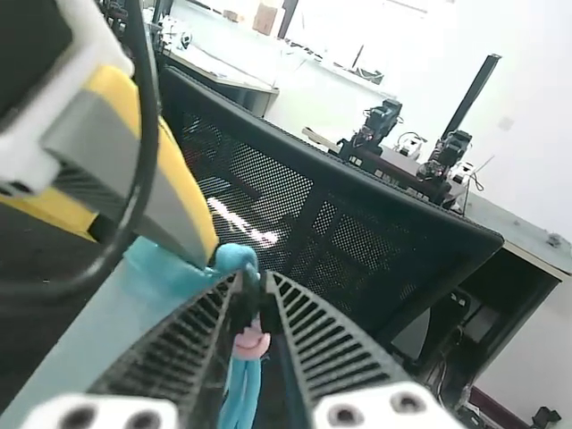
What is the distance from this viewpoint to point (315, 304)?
0.357 ft

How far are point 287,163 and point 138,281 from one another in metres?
0.331

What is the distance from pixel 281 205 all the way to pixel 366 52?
6.132 feet

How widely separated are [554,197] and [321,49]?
1.409m

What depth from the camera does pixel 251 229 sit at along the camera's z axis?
55.4cm

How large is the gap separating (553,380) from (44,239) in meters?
1.665

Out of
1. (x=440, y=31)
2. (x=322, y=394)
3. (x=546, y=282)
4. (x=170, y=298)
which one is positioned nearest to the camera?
(x=322, y=394)

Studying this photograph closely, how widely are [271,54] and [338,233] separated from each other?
2.204m

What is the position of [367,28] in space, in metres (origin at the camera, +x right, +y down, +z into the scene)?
(0.394, -0.980, 2.123)

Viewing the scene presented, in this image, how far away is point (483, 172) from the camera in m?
1.791

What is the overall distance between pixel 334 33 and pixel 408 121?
2.210ft

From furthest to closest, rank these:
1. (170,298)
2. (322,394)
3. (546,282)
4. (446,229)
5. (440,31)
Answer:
(440,31) > (546,282) > (446,229) > (170,298) > (322,394)

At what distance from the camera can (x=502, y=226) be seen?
4.756ft

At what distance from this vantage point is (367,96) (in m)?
2.161

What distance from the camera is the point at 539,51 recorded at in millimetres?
1644

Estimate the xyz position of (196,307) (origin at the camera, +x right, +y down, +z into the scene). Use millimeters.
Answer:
(-26, 25, 109)

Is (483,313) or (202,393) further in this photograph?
(483,313)

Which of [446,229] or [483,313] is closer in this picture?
[446,229]

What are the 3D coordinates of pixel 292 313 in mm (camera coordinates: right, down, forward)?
(0, 26, 106)

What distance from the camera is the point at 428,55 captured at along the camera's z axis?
1951mm

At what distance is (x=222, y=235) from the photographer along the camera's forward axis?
0.573m

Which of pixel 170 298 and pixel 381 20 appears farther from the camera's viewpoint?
pixel 381 20

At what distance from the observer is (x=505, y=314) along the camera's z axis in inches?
55.66
